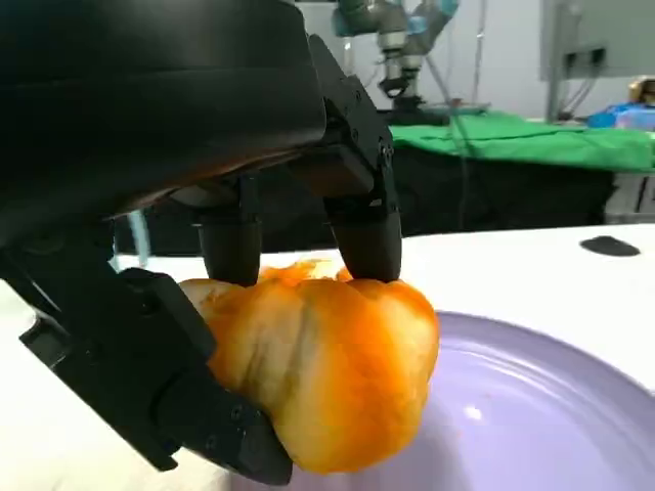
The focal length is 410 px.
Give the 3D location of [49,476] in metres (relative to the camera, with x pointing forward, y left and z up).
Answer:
(0.192, 0.137, -0.111)

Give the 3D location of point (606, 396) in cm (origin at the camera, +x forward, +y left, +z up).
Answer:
(21.1, -14.5, -7.9)

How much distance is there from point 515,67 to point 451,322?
73.95 inches

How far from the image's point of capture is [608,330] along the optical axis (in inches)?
12.11

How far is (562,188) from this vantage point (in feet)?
2.366

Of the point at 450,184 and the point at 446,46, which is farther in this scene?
the point at 446,46

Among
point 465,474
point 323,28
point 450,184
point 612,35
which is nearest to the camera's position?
point 465,474

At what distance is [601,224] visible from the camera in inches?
29.45

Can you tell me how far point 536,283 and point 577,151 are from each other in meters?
0.431

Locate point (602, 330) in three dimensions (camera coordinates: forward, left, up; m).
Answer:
(0.308, -0.208, -0.065)

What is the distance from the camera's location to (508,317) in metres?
0.329

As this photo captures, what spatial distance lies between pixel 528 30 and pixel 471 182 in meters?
1.444

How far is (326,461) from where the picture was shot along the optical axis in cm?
11.4

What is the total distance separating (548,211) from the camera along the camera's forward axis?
73.6 centimetres

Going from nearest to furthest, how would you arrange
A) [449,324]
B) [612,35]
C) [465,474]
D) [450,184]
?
1. [465,474]
2. [449,324]
3. [450,184]
4. [612,35]

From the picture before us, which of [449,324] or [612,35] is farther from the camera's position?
[612,35]

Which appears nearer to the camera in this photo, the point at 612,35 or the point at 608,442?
the point at 608,442

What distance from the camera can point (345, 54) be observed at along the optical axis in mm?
1717

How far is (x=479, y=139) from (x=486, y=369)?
0.569 m

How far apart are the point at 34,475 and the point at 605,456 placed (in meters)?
0.273

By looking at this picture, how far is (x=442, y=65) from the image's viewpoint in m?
1.757

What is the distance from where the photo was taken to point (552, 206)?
733 mm

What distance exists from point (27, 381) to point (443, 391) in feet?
0.872
